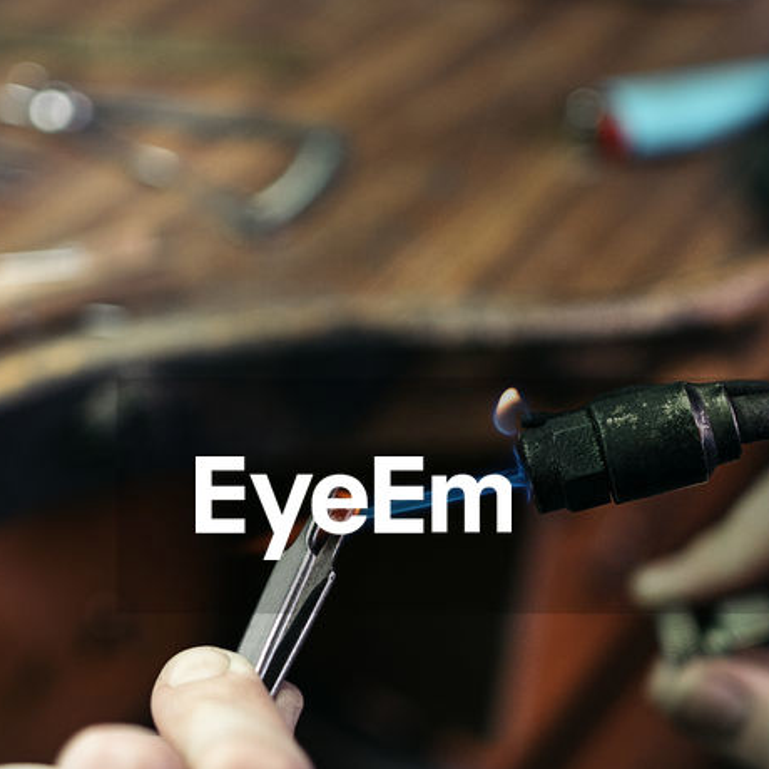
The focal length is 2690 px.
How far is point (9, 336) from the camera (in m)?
0.770
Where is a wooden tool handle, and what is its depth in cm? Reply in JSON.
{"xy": [24, 293], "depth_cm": 76.8}
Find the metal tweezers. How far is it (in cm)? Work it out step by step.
Position in the image: (290, 604)
Edges: (259, 676), (323, 530)
Apparent size = sqrt((323 - 259)^2 + (676 - 530)^2) = 159 px
True size ≈ 2.8 cm
Depth = focal length * true size / apparent size = 2690 * 2.8 / 159 = 47.4 cm
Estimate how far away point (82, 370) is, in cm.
74.3
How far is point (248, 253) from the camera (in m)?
0.827
